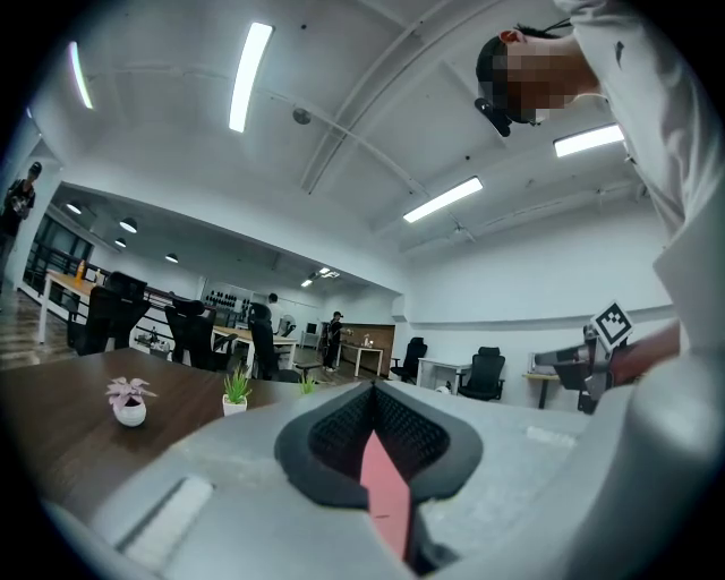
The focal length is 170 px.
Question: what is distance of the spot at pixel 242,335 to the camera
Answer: 168.4 centimeters.

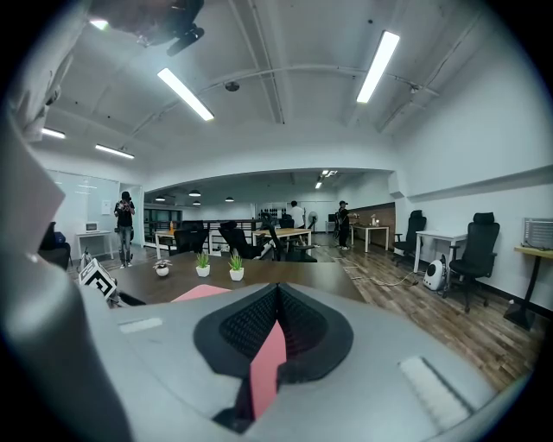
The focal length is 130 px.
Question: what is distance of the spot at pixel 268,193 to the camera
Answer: 483.3 centimeters.

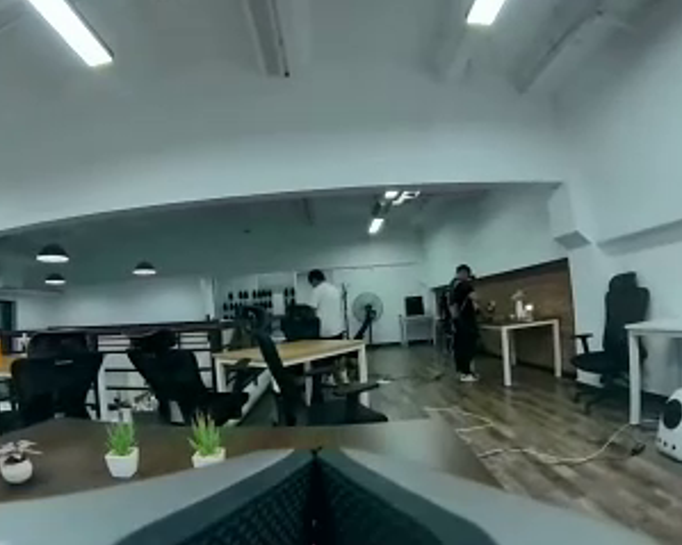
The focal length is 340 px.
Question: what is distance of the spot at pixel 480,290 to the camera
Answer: 536.5 centimeters.

